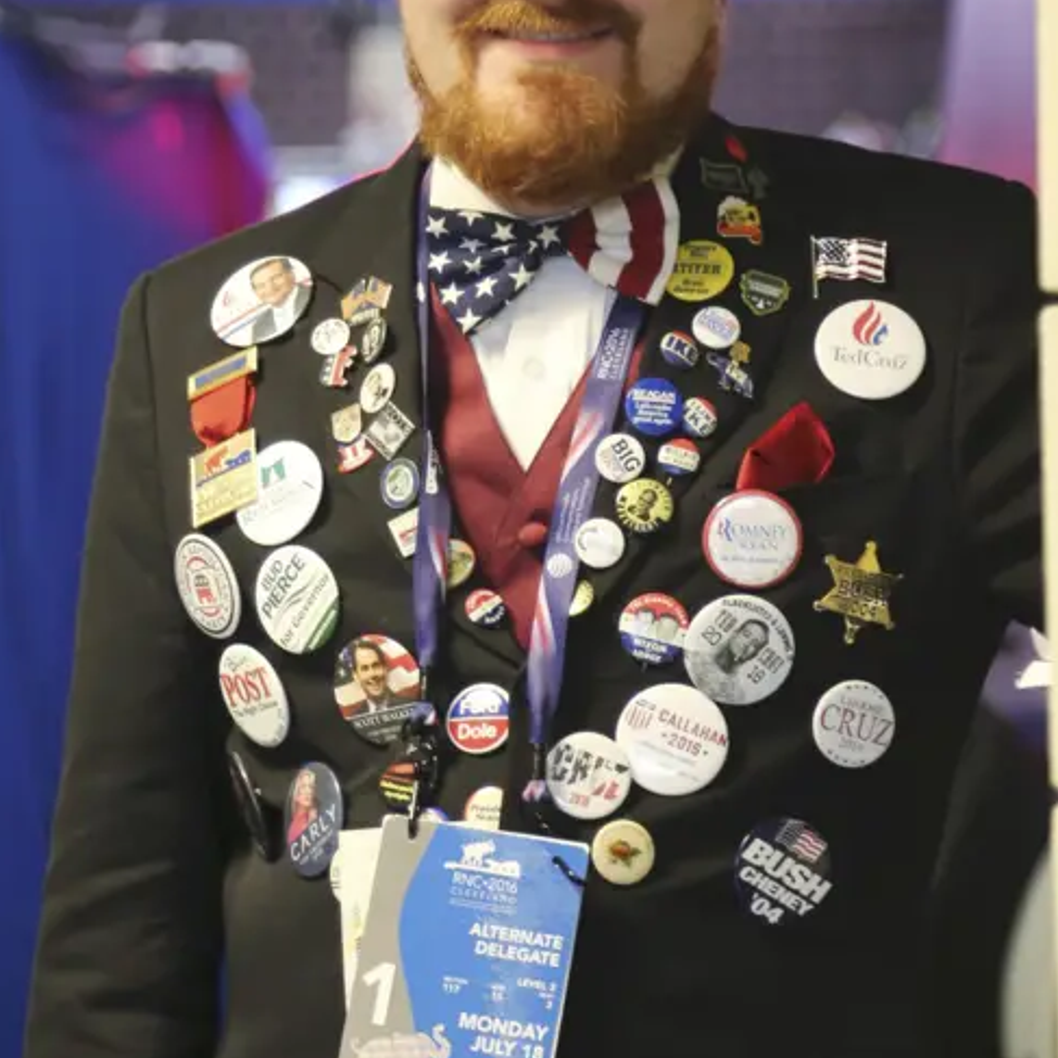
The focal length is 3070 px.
In camera coordinates, the lanyard has a depth of 1.45 m.
In camera coordinates, the gold sheriff star badge has a depth of 1.45 m.
In camera coordinates, the blue badge card at (457, 991) has a depth of 1.42 m.
In camera coordinates, the point at (402, 874) has a depth of 1.44 m.
